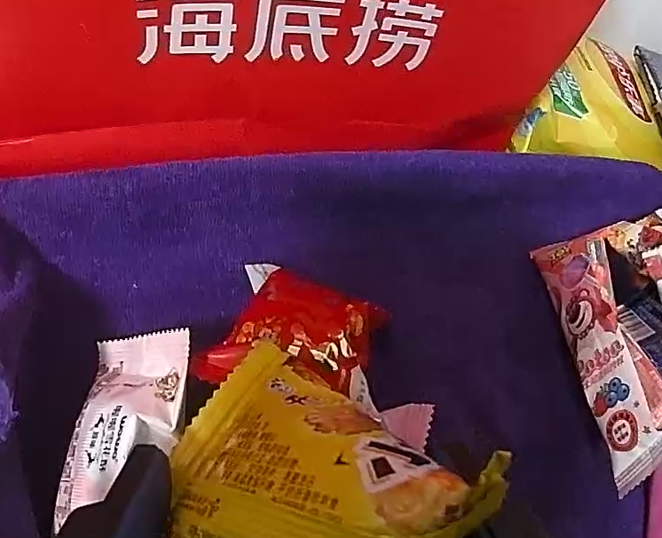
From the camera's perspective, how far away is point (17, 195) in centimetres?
16.3

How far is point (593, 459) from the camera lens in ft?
0.629

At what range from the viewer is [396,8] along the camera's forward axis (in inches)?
6.18

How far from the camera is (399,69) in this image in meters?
0.179

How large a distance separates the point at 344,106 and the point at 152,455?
0.136 metres

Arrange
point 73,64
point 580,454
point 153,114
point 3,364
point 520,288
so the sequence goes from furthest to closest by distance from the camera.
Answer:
point 520,288, point 580,454, point 153,114, point 73,64, point 3,364

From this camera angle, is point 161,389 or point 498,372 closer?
point 161,389

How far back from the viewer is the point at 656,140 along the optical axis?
0.286 m

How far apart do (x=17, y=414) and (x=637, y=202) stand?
0.933ft

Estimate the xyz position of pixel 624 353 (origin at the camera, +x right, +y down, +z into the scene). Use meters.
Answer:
(0.103, 0.028, 0.170)

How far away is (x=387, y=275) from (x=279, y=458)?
12.7 cm

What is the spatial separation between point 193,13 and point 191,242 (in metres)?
0.085

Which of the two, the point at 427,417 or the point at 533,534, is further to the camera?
the point at 427,417

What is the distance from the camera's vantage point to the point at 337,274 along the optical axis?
210 millimetres

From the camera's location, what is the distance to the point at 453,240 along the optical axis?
0.232 metres

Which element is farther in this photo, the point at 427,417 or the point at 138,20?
the point at 427,417

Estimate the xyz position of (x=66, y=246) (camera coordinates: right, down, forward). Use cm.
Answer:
(-9.3, -0.9, 17.8)

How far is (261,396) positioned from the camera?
4.48 inches

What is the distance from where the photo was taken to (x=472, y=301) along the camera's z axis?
22.0cm

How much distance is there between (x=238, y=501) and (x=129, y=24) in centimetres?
13.1

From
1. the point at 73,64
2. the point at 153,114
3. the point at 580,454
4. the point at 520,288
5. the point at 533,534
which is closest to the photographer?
the point at 533,534

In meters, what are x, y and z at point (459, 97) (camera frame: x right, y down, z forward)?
(0.048, -0.065, 0.195)

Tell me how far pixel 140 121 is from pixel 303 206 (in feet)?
0.227
